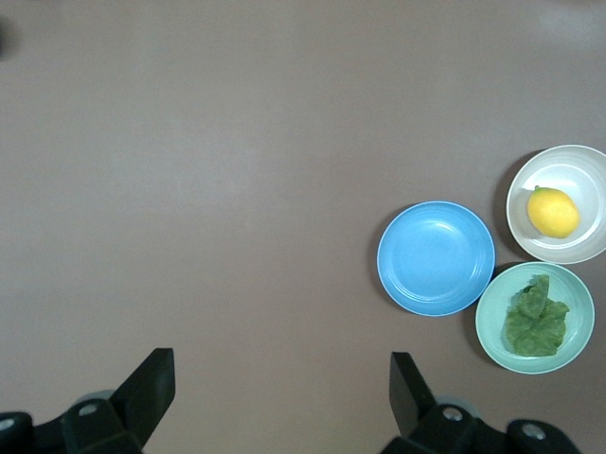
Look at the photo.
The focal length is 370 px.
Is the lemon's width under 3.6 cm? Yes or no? No.
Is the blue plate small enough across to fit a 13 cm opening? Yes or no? No.
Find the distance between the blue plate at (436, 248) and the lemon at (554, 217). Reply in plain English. About 18.1 cm apart.
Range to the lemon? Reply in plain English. Depth: 56.5 cm.
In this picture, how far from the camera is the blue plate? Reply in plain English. Close to 63.8 cm.
